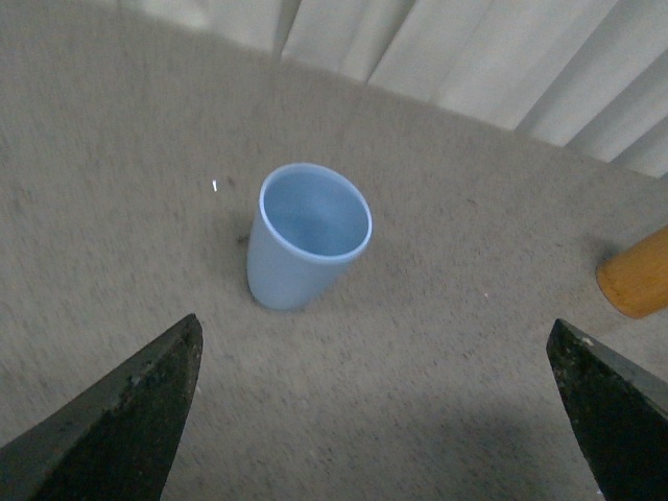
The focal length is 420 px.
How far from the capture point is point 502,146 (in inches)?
24.65

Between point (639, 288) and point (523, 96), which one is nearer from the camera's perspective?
point (639, 288)

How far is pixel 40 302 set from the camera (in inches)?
10.98

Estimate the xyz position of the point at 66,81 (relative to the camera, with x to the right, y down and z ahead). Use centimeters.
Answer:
(-25.3, -16.5, 39.0)

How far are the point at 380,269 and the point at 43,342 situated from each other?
273 millimetres

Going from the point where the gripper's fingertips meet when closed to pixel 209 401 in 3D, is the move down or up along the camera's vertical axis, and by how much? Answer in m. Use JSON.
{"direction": "down", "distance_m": 0.080}

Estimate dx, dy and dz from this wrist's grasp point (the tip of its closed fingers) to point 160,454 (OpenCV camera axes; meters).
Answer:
(-0.045, 0.021, -0.018)

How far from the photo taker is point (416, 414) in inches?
13.16

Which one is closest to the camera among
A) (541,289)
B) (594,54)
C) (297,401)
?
(297,401)

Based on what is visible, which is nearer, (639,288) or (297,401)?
(297,401)

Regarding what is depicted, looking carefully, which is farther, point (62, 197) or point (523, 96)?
point (523, 96)

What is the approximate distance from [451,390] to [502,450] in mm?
62

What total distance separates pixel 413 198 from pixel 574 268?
22.8 centimetres

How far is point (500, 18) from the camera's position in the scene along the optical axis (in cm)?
51.8

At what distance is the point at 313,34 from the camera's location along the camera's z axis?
0.53 m

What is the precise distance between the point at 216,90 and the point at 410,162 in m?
0.24

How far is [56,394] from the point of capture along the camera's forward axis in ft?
0.83

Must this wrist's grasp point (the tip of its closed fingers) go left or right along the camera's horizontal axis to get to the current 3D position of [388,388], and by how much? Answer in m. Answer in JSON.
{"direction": "right", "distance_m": 0.034}

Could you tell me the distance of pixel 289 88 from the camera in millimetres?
514

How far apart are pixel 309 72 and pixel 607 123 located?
491mm

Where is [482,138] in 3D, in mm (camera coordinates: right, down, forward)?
(222, -177, 619)

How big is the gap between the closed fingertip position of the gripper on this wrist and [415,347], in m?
0.28

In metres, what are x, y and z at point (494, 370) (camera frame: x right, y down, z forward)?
(0.149, 0.105, 0.385)

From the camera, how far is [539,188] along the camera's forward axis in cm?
59.8

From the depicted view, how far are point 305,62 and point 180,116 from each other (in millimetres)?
217

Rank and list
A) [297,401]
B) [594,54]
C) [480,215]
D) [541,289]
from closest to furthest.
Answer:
[297,401], [541,289], [480,215], [594,54]

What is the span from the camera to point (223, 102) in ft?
1.49
